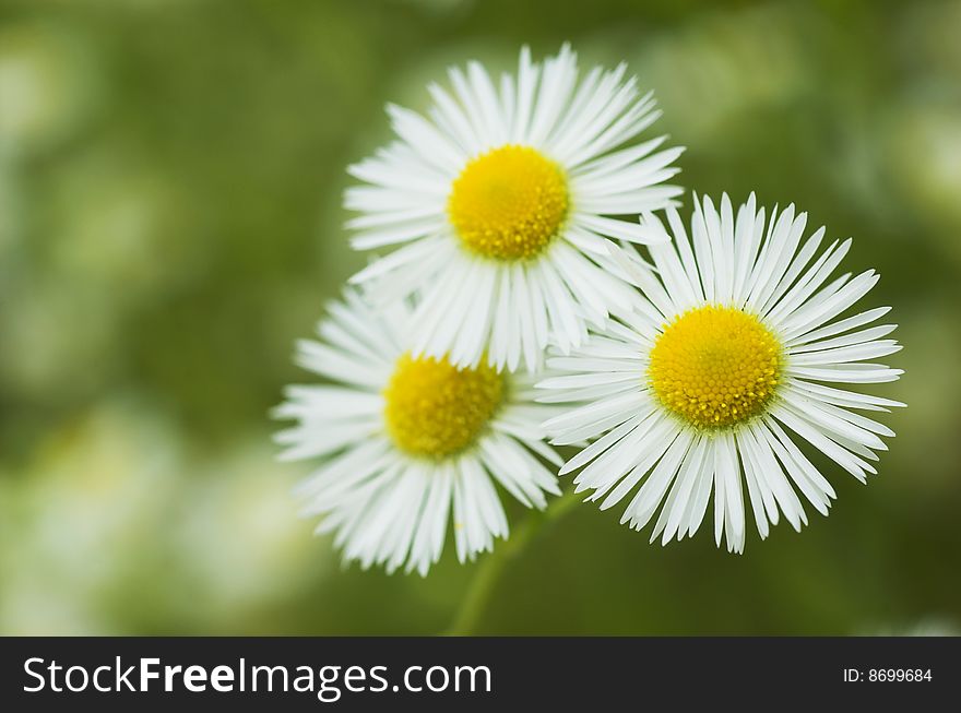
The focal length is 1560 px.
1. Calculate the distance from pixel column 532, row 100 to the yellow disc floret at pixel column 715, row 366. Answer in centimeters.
2.5 cm or so.
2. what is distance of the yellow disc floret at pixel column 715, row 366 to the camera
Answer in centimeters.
8.6 cm from the camera.
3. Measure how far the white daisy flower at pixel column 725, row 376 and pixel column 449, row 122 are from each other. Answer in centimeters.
Close to 2.7 cm.
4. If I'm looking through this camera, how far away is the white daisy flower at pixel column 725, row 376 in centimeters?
Roughly 8.6 cm from the viewpoint.
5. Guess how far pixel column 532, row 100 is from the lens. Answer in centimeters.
10.1 cm or so.
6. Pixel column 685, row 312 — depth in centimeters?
8.8 cm.
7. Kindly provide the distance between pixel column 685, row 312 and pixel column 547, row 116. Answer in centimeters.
Just about 1.8 cm.
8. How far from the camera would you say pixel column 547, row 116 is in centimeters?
It's roughly 9.8 cm from the lens.
